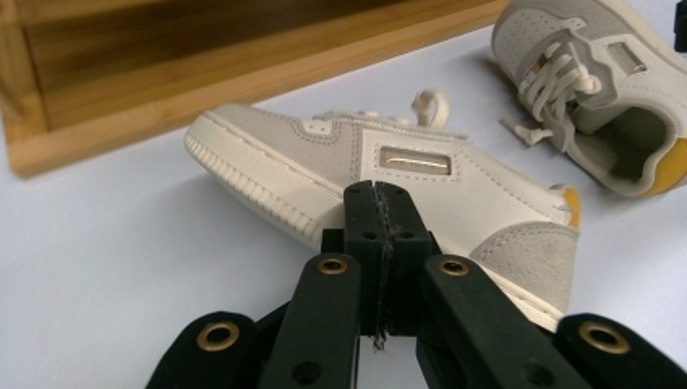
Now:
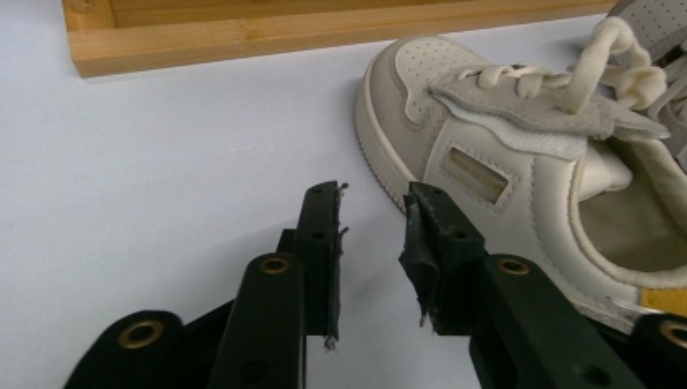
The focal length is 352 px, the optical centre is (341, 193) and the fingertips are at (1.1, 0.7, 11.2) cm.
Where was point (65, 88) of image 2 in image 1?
[9, 193]
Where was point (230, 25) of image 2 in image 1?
[148, 108]
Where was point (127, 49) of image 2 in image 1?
[58, 149]
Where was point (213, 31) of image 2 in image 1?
[132, 118]
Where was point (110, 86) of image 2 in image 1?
[48, 184]
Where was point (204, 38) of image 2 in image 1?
[125, 125]
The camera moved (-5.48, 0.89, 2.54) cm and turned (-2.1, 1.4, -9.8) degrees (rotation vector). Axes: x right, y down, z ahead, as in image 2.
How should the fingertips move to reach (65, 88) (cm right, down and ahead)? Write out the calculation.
Match in image 1: (9, 193)
Lens distortion: small
With the camera's turn undone = (9, 193) rotated by (2.1, -1.4, 9.8) degrees = (-3, 121)
Parallax in x = -3 − 65 = -68 px
Pixels from centre = -3 − 341 = -344 px
Depth = (focal length × move right − pixels from centre × move ahead) ÷ parallax = (352 × (-5.48) − (-344) × 2.54) ÷ (-68) = (-1928.96 − (-873.76)) ÷ (-68) = -1055.2 ÷ (-68) = 15.5 cm
Right of the camera ≈ -12.3 cm
Down from the camera ≈ -4.7 cm
From the fingertips = (right, down, depth) − fingertips = (-12.3, -4.7, 15.5) − (1.1, 0.7, 11.2) = (-13.4, -5.4, 4.3) cm
Between the fingers? no
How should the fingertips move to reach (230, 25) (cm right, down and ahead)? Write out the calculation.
Match in image 1: (148, 108)
Lens distortion: small
With the camera's turn undone = (148, 108) rotated by (2.1, -1.4, 9.8) degrees = (153, 60)
Parallax in x = 153 − 230 = -77 px
Pixels from centre = 153 − 341 = -188 px
Depth = (focal length × move right − pixels from centre × move ahead) ÷ parallax = (352 × (-5.48) − (-188) × 2.54) ÷ (-77) = (-1928.96 − (-477.52)) ÷ (-77) = -1451.44 ÷ (-77) = 18.8 cm
Right of the camera = (x − centre x) × depth ÷ focal length = (230 − 341) × 18.8 ÷ 352 = -5.9 cm
Down from the camera = (y − centre y) × depth ÷ focal length = (25 − 193) × 18.8 ÷ 352 = -9.0 cm
From the fingertips = (right, down, depth) − fingertips = (-5.9, -9.0, 18.8) − (1.1, 0.7, 11.2) = (-7.0, -9.7, 7.6) cm
Between the fingers? no
